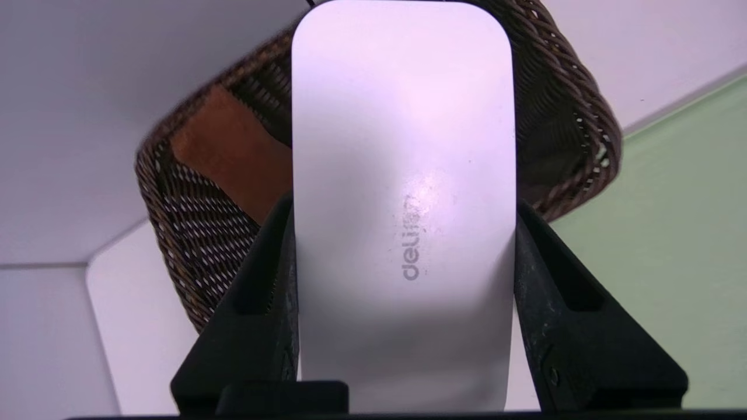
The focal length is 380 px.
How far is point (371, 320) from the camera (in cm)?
11.9
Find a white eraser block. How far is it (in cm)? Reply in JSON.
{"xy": [405, 142], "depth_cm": 11.4}
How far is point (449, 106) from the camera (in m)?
0.114
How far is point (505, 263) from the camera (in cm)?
11.8
